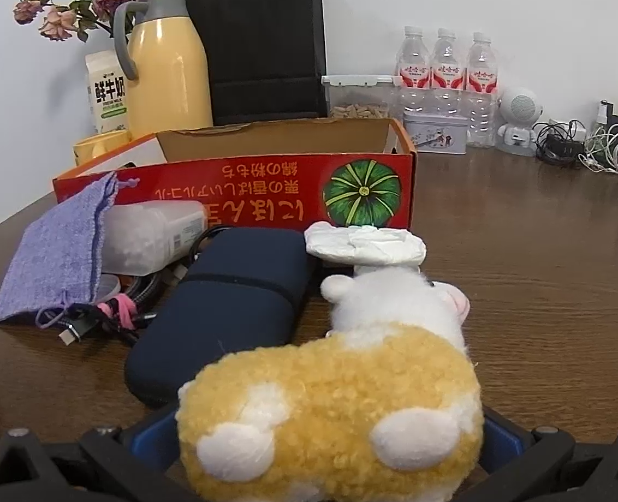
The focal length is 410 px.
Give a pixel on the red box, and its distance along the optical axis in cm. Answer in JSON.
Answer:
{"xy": [241, 187], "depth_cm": 31.7}

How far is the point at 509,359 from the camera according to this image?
0.189 metres

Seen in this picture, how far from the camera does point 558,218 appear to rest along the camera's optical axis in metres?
0.377

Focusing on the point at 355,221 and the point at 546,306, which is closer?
the point at 546,306

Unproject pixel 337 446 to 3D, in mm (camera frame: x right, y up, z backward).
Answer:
(6, -44, -84)

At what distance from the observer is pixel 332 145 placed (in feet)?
1.703

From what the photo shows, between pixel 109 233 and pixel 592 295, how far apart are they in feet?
1.117

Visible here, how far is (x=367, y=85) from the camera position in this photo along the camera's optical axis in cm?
61.1

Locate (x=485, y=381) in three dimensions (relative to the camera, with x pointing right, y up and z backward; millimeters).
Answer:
(86, -61, -177)

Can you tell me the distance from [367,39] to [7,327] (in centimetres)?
73.6

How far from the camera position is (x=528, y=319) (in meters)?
0.219

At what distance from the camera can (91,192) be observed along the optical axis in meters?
0.245

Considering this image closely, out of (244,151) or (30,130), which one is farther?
(30,130)

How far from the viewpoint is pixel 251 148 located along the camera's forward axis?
533mm

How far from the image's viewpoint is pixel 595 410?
0.149m

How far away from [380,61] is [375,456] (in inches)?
30.37

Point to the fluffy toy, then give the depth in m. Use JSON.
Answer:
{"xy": [333, 419], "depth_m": 0.087}

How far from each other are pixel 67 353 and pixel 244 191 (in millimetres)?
179

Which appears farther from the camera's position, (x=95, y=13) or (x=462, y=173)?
(x=95, y=13)
